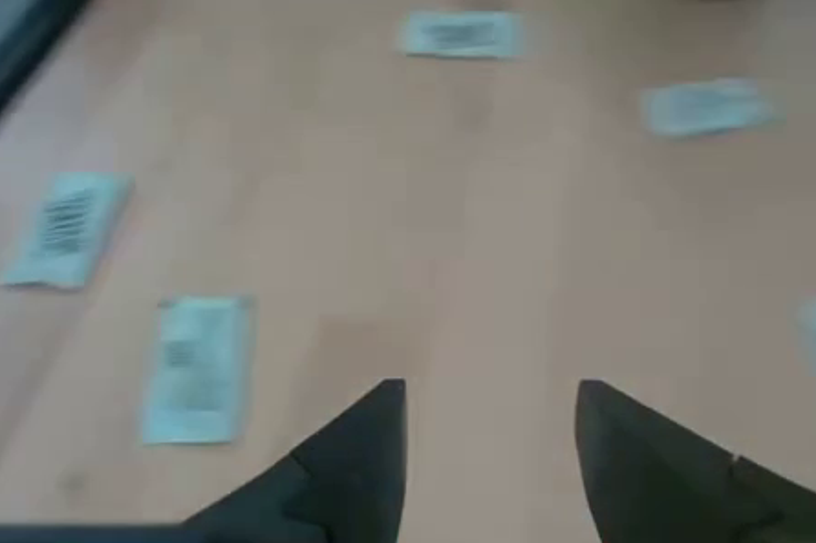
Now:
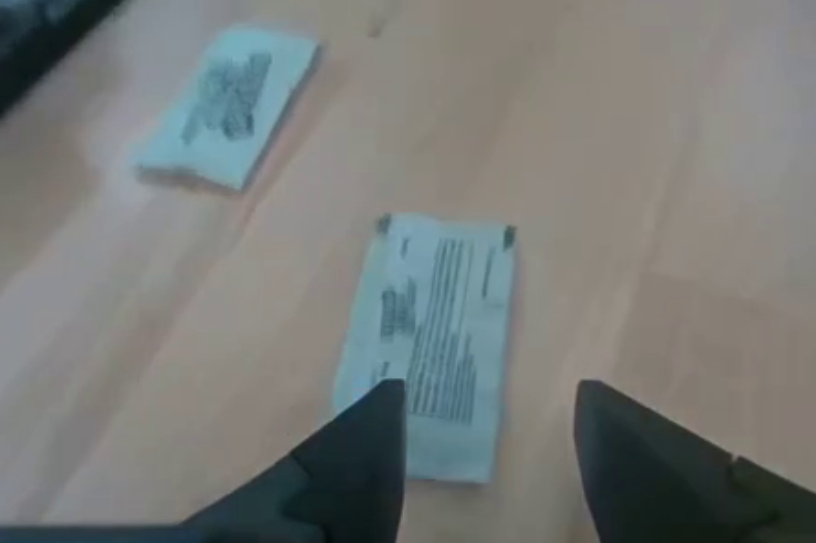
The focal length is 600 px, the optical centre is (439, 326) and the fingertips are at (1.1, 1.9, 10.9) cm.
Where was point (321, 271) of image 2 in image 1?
[134, 337]
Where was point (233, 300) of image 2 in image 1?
[80, 362]
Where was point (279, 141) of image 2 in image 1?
[107, 251]
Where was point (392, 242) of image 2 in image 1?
[177, 314]
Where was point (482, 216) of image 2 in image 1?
[230, 291]
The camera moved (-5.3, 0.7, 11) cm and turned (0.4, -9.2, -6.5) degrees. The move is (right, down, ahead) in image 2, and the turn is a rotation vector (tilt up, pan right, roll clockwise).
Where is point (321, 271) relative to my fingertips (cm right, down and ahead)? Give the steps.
Match in image 1: (134, 337)
Lens distortion: small
Corrected for the turn = (134, 337) rotated by (-0.4, 9.2, 6.5) degrees = (247, 313)
Parallax in x = 247 - 321 = -74 px
Pixels from centre = 247 - 439 = -192 px
Depth = (focal length * move right - pixels from centre * move ahead) / parallax = (600 * (-5.3) - (-192) * 11) / (-74) = (-3180 - (-2112)) / (-74) = -1068 / (-74) = 14.4 cm
Right of the camera = (x - centre x) * depth / focal length = (321 - 439) * 14.4 / 600 = -2.8 cm
Down from the camera = (y - centre y) * depth / focal length = (271 - 326) * 14.4 / 600 = -1.3 cm
From the fingertips = (right, down, depth) - fingertips = (-2.8, -1.3, 14.4) - (1.1, 1.9, 10.9) = (-3.9, -3.2, 3.5) cm
Between the fingers? no
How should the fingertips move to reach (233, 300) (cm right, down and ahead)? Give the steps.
Match in image 1: (80, 362)
Lens distortion: small, but the shift is too small to rely on once the turn is undone
Depth ≈ 13.5 cm
Right of the camera = (x - centre x) * depth / focal length = (233 - 439) * 13.5 / 600 = -4.6 cm
Down from the camera = (y - centre y) * depth / focal length = (300 - 326) * 13.5 / 600 = -0.6 cm
From the fingertips = (right, down, depth) - fingertips = (-4.6, -0.6, 13.5) - (1.1, 1.9, 10.9) = (-5.7, -2.5, 2.6) cm
Between the fingers? no
